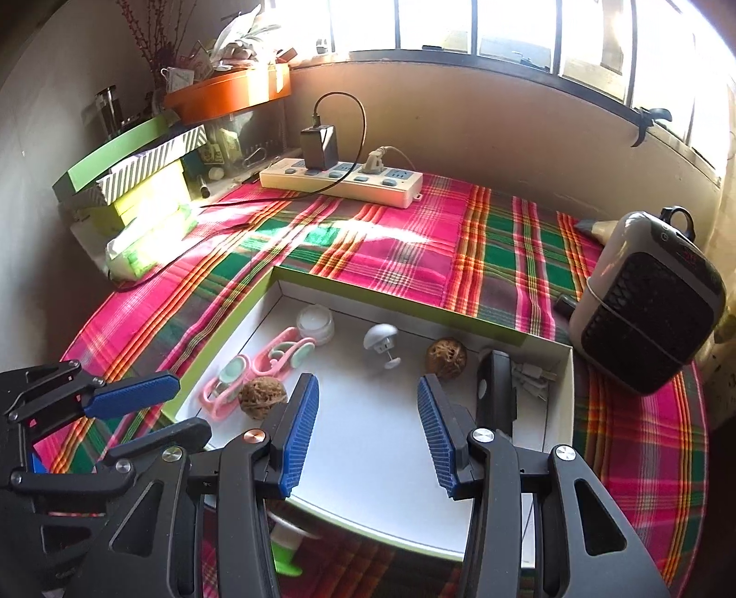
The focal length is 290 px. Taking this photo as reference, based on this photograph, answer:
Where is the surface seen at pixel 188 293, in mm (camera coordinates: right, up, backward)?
(-192, 8, -264)

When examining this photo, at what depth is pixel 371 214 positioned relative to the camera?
0.345 meters

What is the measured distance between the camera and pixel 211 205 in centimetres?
40.4

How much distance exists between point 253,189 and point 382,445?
0.441m

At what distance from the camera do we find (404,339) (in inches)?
8.44

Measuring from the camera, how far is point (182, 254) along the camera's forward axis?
1.017 ft

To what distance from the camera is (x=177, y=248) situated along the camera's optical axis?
0.321m

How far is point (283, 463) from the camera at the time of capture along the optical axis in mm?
67

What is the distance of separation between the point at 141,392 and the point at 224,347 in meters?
0.085

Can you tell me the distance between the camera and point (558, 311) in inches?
9.12

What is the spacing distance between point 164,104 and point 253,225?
0.453 meters

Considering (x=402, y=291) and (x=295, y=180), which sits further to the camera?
(x=295, y=180)

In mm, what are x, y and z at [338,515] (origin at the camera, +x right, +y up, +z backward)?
(-17, -125, -131)

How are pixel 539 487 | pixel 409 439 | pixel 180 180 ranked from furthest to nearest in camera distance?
pixel 180 180 > pixel 409 439 > pixel 539 487

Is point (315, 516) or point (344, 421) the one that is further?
point (344, 421)

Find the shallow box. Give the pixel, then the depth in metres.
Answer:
[565,369], 0.159 metres

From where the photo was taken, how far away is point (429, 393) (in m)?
0.104

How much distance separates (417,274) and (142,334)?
0.944ft
